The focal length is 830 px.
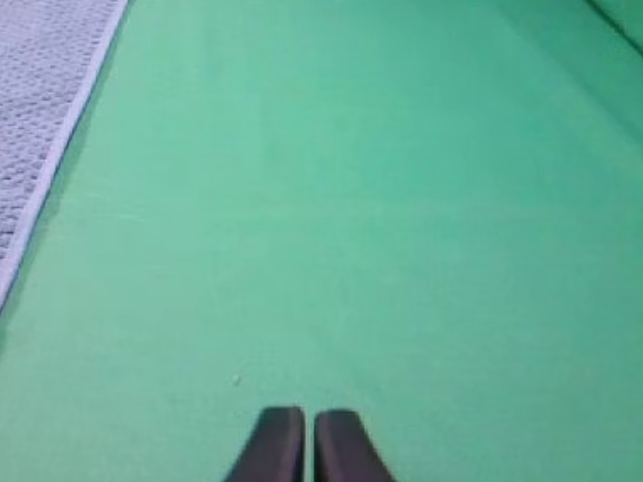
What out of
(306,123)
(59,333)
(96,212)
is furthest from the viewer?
(306,123)

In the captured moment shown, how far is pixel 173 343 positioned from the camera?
1.039ft

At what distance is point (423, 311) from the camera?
0.334 m

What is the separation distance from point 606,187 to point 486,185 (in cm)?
5.9

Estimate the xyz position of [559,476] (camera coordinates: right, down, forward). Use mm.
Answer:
(78, 77, 274)

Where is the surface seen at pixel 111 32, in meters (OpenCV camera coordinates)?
(-0.138, -0.137, 0.542)

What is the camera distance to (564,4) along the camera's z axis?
1.957ft

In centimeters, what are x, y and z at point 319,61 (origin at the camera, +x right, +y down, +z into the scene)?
(-0.1, -11.2, 51.5)

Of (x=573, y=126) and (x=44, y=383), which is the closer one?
(x=44, y=383)

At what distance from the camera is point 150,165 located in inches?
16.37

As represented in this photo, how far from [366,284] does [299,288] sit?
0.028m

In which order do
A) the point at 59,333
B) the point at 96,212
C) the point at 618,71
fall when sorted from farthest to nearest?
the point at 618,71, the point at 96,212, the point at 59,333

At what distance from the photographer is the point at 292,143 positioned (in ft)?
1.430

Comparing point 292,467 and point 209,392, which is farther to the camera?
point 209,392

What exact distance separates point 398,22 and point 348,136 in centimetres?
15.9

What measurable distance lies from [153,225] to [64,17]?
0.836 ft

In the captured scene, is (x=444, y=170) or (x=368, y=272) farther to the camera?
(x=444, y=170)

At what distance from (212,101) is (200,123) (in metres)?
0.026

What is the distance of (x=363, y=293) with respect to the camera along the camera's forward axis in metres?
0.343

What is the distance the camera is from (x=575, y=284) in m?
0.350

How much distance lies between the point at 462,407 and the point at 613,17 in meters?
0.369

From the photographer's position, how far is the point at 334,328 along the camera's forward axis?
1.068ft

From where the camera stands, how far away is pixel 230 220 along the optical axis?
38.0 centimetres
